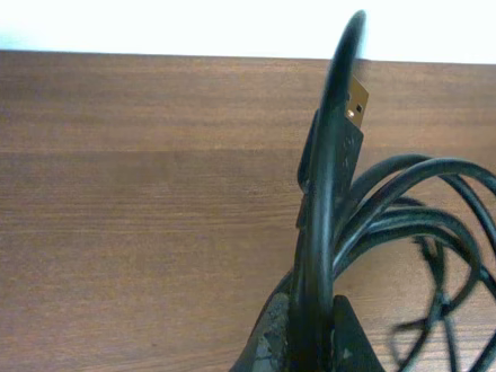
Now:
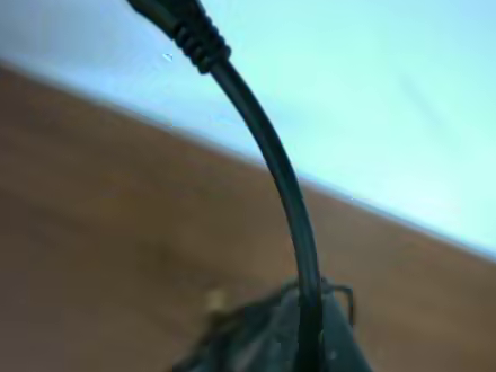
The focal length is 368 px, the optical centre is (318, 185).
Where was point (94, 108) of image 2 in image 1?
[69, 64]
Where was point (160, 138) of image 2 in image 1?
[138, 68]
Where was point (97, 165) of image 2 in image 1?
[96, 109]
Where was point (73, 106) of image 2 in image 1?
[51, 68]
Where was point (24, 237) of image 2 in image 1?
[67, 184]
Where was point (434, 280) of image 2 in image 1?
[429, 103]
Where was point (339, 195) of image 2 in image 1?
[317, 60]
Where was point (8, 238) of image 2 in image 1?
[56, 189]
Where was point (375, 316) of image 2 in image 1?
[385, 148]
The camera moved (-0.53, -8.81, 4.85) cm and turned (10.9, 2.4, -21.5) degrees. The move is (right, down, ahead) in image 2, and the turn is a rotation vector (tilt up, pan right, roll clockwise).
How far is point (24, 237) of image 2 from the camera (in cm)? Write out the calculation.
Same point in image 1: (67, 184)
Lens distortion: small
With the camera's turn undone = (67, 184) rotated by (-10.9, -2.4, 21.5) degrees = (51, 156)
Parallax in y = 156 − 237 = -81 px
Pixels from centre = 156 − 185 = -29 px
Depth = (focal length × move down − pixels from centre × move ahead) ÷ parallax = (368 × (-8.81) − (-29) × 4.85) ÷ (-81) = (-3242.08 − (-140.65)) ÷ (-81) = -3101.43 ÷ (-81) = 38.3 cm
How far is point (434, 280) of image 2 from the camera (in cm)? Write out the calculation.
Same point in image 1: (429, 103)
Lens distortion: small
With the camera's turn undone = (429, 103) rotated by (-10.9, -2.4, 21.5) degrees = (420, 215)
Parallax in y = 215 − 280 = -65 px
Pixels from centre = 215 − 185 = 30 px
Depth = (focal length × move down − pixels from centre × move ahead) ÷ parallax = (368 × (-8.81) − 30 × 4.85) ÷ (-65) = (-3242.08 − 145.5) ÷ (-65) = -3387.58 ÷ (-65) = 52.1 cm
